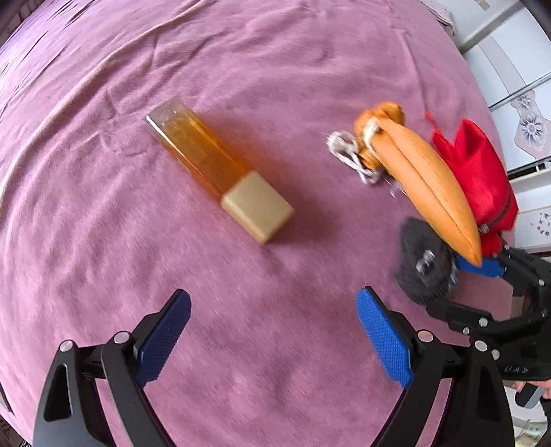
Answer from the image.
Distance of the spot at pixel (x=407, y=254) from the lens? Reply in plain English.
The spot at pixel (x=407, y=254) is at a depth of 0.150 m.
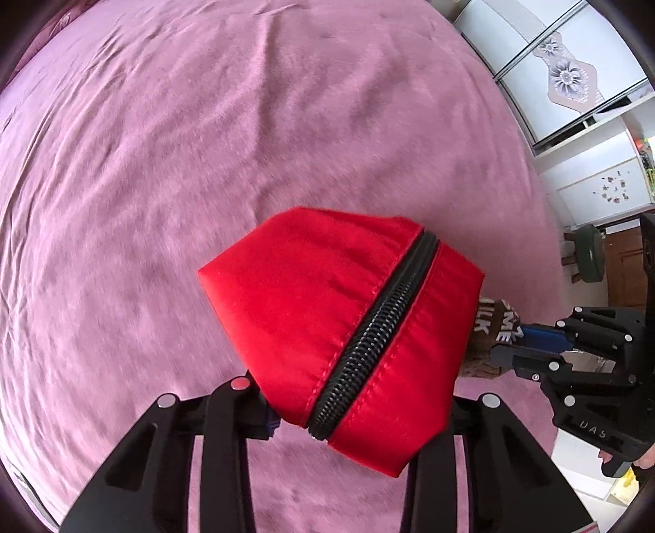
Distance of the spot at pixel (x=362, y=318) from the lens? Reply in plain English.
The spot at pixel (x=362, y=318) is at a depth of 0.077 m.
